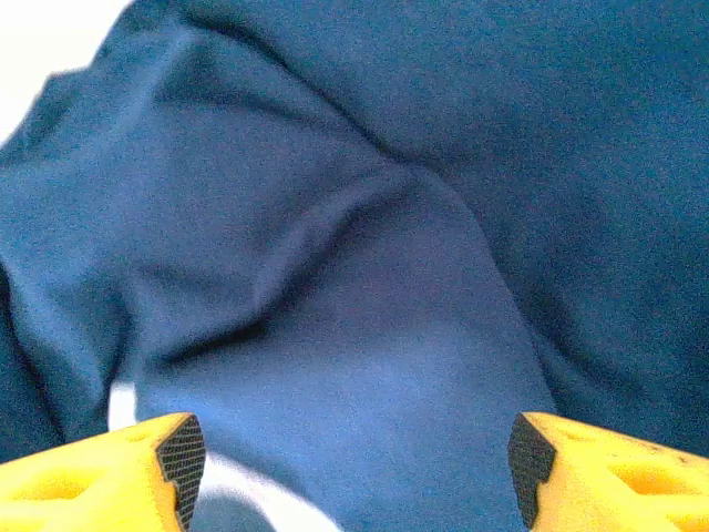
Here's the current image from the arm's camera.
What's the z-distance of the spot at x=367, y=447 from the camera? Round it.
Roughly 0.15 meters from the viewpoint.
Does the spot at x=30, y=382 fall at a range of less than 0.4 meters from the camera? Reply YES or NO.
YES
